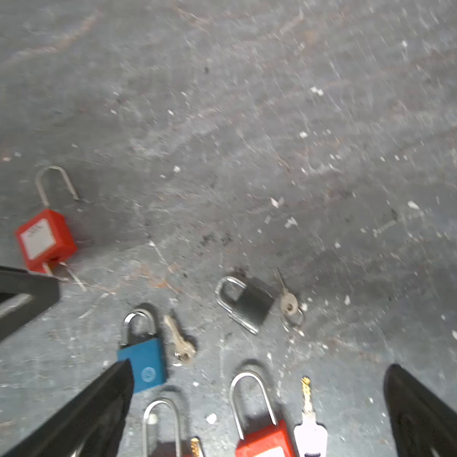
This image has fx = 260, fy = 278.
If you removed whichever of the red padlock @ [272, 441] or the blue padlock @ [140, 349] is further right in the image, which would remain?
the blue padlock
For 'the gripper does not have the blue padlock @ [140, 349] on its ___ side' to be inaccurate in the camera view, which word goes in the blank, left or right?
left
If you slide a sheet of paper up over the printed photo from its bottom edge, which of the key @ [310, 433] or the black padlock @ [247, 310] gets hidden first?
the key
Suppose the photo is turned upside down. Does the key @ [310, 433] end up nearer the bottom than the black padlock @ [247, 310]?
no
